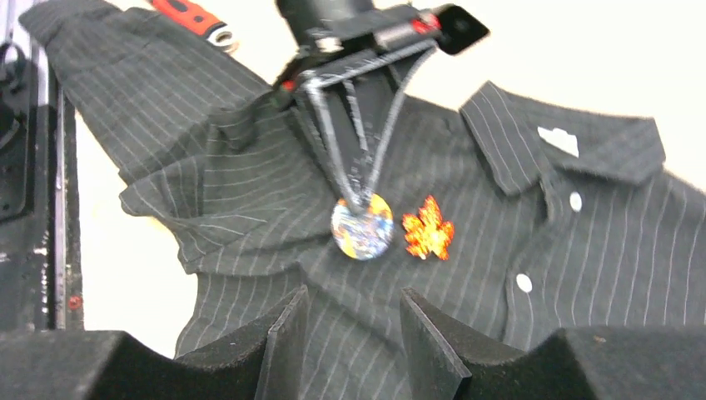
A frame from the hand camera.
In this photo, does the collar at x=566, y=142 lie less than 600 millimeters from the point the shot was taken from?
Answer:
Yep
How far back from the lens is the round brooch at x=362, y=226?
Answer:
I'd say 237 millimeters.
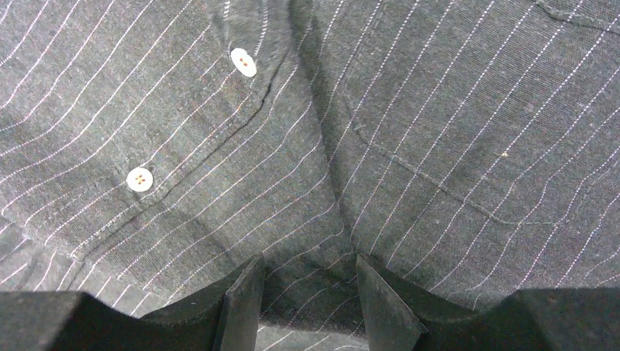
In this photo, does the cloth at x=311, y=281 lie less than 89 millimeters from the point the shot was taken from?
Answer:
Nope
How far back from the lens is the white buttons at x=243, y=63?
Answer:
I'd say 135 millimeters.
